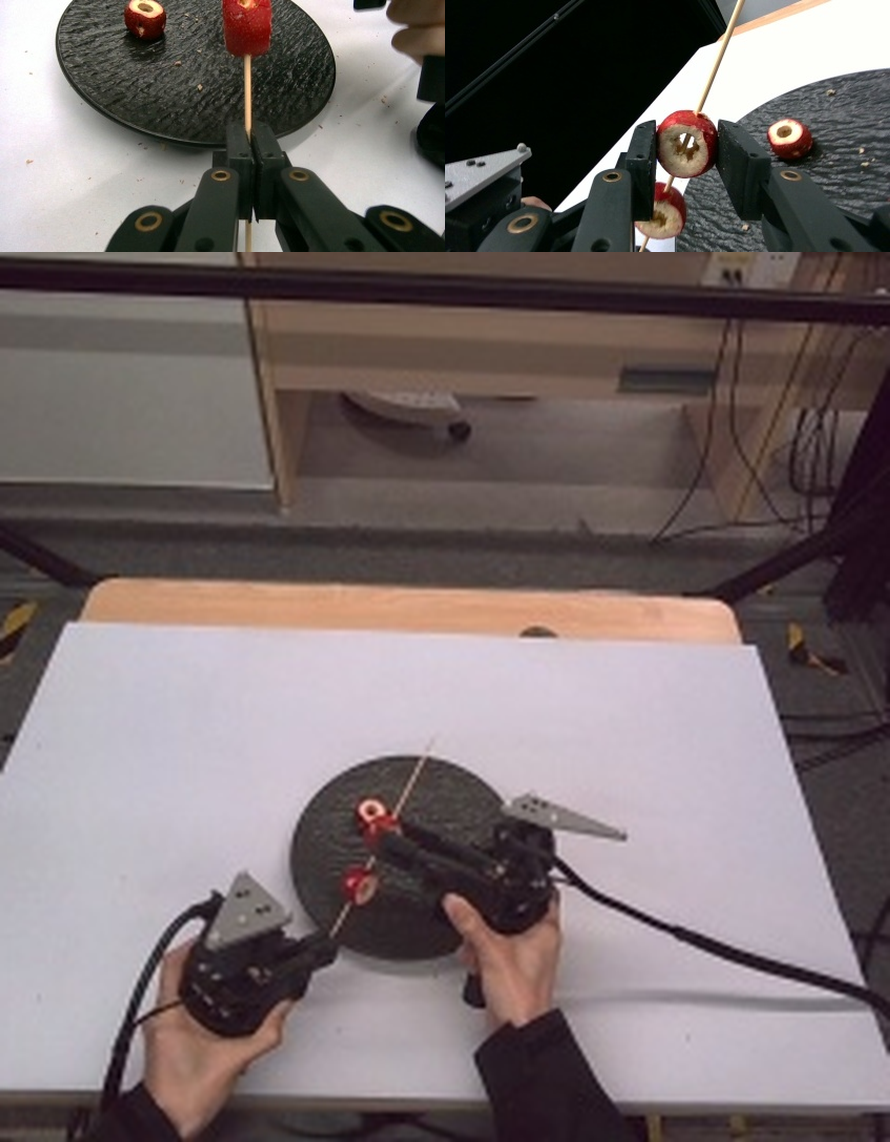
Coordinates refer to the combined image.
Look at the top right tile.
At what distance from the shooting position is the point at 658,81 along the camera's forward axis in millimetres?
1463

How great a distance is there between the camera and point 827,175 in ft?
0.486

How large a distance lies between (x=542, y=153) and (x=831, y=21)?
1.267 meters

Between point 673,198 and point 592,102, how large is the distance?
4.082 ft

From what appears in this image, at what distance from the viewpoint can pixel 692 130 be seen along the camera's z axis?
3.76 inches

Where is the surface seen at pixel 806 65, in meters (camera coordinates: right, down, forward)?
(0.157, -0.068, 0.255)

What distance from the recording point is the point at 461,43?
0.979m

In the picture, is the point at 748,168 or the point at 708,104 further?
the point at 708,104

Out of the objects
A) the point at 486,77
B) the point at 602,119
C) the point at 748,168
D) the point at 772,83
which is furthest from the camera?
the point at 602,119

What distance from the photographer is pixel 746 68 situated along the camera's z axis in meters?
0.345

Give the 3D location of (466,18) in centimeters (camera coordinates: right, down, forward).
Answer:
(-86.6, -46.4, 98.1)

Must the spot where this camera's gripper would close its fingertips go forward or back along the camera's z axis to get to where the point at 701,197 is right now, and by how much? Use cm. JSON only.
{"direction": "forward", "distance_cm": 8.3}

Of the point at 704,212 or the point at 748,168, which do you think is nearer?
the point at 748,168

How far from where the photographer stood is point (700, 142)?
0.096m

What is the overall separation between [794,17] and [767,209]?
1.279 feet

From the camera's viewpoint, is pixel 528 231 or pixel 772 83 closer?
pixel 528 231

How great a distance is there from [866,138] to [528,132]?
1291 millimetres

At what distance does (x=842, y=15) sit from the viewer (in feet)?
0.907

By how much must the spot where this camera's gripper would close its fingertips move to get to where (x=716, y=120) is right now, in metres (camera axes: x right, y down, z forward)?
(0.056, -0.014, 0.190)

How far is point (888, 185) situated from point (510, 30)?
1347 millimetres

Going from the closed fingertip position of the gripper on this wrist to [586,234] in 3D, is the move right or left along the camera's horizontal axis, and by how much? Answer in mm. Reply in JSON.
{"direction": "left", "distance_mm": 26}

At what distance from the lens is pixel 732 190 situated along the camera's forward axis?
8.5 centimetres

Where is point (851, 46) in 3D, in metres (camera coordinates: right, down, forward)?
(0.186, -0.079, 0.227)

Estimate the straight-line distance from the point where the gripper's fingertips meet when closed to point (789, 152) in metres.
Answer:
0.099

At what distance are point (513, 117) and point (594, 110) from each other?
386 mm

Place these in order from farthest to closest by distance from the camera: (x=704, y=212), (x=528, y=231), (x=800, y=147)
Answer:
(x=704, y=212) > (x=800, y=147) > (x=528, y=231)

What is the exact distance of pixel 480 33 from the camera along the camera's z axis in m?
1.006
